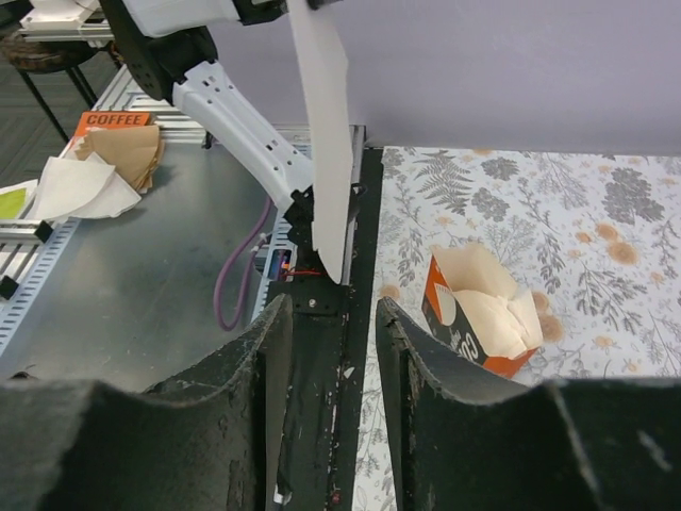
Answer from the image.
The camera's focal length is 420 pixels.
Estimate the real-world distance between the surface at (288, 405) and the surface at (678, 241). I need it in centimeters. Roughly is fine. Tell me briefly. The straight-line distance between the surface at (288, 405) and the surface at (678, 241) is 60 centimeters.
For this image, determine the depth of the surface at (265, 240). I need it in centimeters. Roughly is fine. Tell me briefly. The surface at (265, 240) lies at roughly 65 centimeters from the camera.
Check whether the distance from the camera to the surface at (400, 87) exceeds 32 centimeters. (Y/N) Y
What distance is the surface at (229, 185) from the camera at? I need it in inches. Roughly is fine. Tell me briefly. The estimated depth of the surface at (229, 185) from the camera is 29 inches.
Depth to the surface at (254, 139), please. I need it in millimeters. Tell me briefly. The estimated depth of the surface at (254, 139) from the camera is 488 millimeters.
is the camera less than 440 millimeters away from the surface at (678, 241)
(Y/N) N
